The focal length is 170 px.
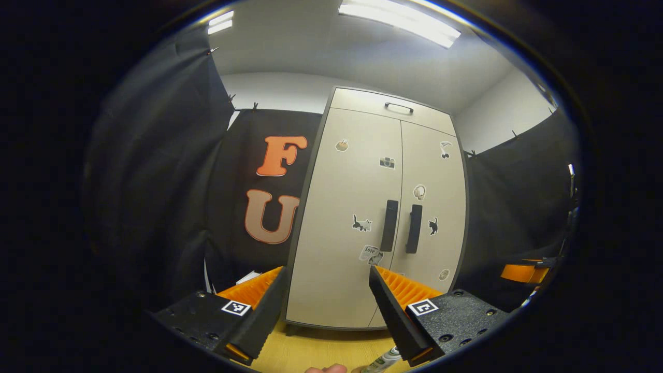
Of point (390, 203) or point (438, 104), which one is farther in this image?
point (438, 104)

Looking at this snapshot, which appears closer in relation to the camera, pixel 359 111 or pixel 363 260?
pixel 363 260

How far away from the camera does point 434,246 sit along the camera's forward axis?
35.3 centimetres

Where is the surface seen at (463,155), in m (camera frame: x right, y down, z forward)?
(0.465, -0.132, 0.427)

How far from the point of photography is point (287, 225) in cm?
82.6

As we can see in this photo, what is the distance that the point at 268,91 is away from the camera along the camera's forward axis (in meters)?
1.053

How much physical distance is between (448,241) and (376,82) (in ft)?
5.191

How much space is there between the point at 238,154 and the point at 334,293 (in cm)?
90.9

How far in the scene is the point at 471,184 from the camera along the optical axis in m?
0.640

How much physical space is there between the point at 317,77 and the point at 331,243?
152.3 centimetres

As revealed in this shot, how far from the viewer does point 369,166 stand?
41.5 centimetres

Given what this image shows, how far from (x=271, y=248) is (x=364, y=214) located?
2.100 feet

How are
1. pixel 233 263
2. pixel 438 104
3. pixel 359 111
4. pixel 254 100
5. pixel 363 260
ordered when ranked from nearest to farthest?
1. pixel 363 260
2. pixel 359 111
3. pixel 233 263
4. pixel 254 100
5. pixel 438 104

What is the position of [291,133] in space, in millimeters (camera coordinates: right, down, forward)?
(-229, -376, 917)

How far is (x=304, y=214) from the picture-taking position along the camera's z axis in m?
0.383

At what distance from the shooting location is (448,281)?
32.4 cm

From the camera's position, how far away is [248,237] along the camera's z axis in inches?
30.67
